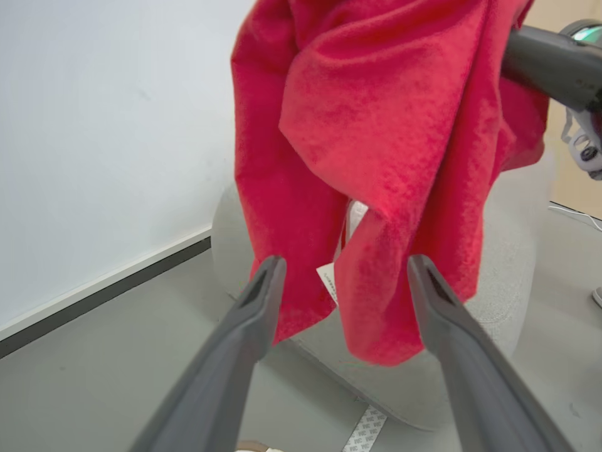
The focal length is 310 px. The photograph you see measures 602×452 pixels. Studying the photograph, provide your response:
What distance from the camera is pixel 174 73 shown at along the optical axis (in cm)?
67.4

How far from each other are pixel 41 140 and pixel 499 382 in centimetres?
70.7

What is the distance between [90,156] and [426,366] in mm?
686

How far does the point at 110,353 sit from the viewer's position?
68.5 cm

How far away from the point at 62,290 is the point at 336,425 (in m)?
0.622

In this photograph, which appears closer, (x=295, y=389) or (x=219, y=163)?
(x=295, y=389)

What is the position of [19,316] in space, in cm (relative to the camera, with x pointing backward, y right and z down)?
(-62.7, -54.2, 17.6)

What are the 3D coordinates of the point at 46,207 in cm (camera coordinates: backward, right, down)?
(-59.6, -45.8, -3.3)

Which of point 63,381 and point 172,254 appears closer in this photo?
point 63,381

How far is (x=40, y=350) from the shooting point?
679mm

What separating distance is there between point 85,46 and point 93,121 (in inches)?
4.79

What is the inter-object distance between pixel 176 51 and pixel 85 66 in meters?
0.174

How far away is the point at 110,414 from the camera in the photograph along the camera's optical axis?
0.576 m

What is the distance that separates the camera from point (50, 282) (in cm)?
64.9

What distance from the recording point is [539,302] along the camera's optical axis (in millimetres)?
890

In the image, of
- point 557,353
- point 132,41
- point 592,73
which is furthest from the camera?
point 557,353

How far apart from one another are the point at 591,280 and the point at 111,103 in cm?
153.8

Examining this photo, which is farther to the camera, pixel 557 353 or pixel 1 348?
pixel 557 353

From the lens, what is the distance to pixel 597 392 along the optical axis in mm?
633

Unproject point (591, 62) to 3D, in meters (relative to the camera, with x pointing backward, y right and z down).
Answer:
(-0.127, 0.138, -0.079)

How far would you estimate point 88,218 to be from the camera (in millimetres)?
661

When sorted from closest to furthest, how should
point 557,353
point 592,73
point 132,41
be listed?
point 592,73
point 132,41
point 557,353

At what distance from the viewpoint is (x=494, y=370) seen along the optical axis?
0.187 feet
